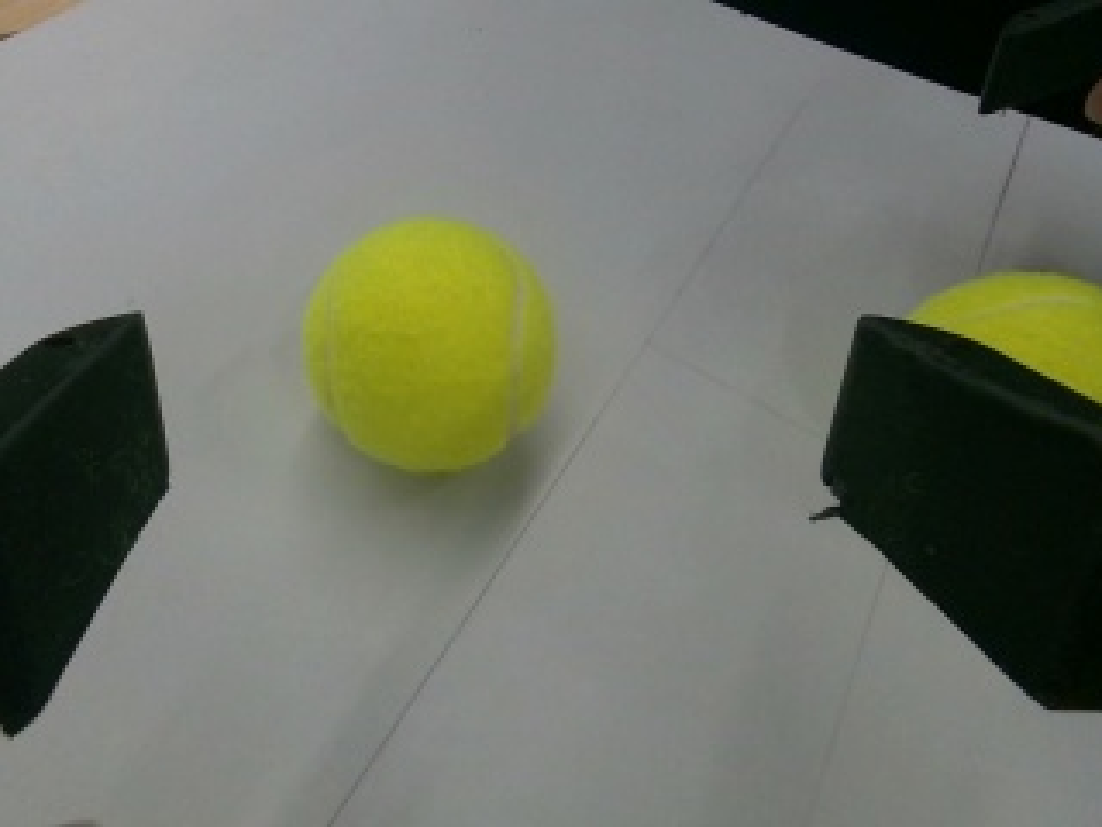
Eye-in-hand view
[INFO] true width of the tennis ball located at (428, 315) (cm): 6.2
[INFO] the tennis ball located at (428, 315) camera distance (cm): 16.8
